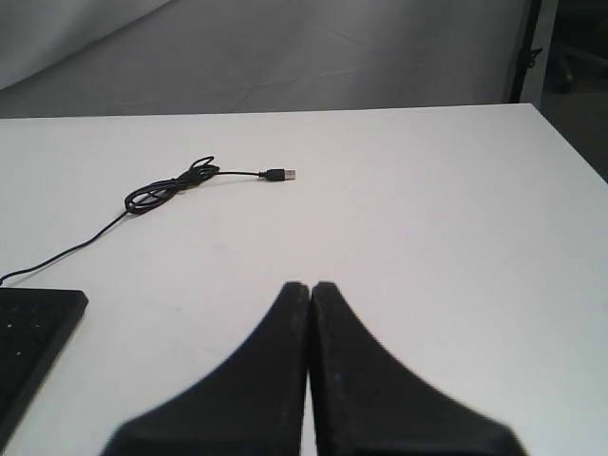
What's the z-distance of the point at (x=514, y=332) from the camera? In centimeters, please. Roughly is fine. The depth is 33 cm.
Give me the depth of the point at (x=79, y=228). In centimeters, please. Roughly is fine. Estimated at 45 cm.
Is the gap between the camera and the point at (x=540, y=344) smaller than 21 cm? Return a boolean. False
